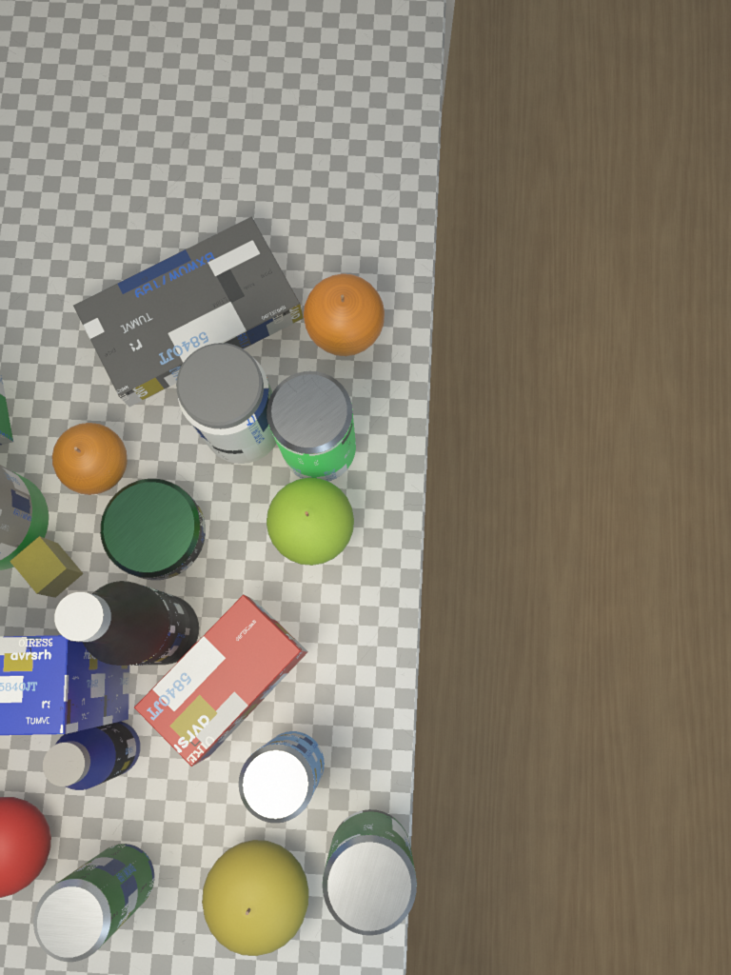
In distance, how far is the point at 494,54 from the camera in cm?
160.8

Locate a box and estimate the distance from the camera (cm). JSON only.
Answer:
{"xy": [57, 686], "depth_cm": 62.2}

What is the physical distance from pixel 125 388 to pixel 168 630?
0.764 ft

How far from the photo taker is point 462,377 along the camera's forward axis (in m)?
1.498

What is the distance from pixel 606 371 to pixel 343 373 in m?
0.788

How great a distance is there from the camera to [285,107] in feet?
2.897

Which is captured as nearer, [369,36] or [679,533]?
[369,36]

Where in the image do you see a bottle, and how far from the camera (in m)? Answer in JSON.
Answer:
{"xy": [128, 624], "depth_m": 0.617}

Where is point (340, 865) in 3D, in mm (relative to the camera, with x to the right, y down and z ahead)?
(-18, 264, 637)

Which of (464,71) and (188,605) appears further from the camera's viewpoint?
(464,71)

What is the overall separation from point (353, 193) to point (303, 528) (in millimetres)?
338

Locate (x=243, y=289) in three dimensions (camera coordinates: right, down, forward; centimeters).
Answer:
(-10.8, -17.5, 80.9)

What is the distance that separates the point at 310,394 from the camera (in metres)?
0.702

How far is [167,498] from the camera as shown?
0.776 m

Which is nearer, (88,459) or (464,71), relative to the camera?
(88,459)

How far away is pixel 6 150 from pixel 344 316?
0.387m

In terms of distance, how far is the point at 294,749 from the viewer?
644 millimetres

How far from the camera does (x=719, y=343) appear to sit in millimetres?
1503

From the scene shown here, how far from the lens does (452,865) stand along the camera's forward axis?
1.357m
